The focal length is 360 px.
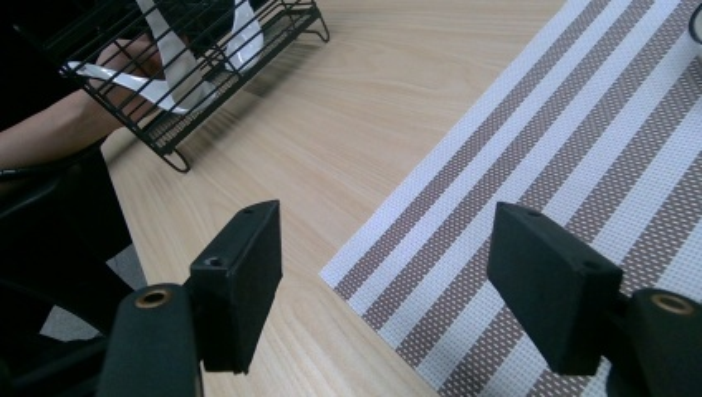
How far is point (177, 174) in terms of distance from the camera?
339mm

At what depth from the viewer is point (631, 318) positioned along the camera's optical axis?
0.06m

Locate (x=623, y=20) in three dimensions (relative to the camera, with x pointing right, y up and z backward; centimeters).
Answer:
(15.4, 10.0, -20.1)

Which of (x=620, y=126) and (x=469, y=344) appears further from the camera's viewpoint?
(x=620, y=126)

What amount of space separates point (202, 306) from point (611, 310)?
0.256 ft

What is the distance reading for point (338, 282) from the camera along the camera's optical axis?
0.18m

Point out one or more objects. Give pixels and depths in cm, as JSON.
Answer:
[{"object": "basket", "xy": [191, 75], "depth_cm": 30.4}]

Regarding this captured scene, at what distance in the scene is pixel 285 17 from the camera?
0.41 m

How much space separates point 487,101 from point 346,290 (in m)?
0.14

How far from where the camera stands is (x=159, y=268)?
0.843 feet

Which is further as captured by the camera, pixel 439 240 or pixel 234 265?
pixel 439 240

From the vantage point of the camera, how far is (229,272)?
0.07 meters

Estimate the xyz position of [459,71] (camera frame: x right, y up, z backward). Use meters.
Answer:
(0.073, 0.085, -0.240)

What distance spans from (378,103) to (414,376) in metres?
0.18

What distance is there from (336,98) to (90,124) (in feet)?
0.99

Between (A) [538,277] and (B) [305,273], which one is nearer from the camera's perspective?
(A) [538,277]

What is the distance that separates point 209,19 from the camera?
0.39 meters

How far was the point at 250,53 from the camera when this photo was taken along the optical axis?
327 mm
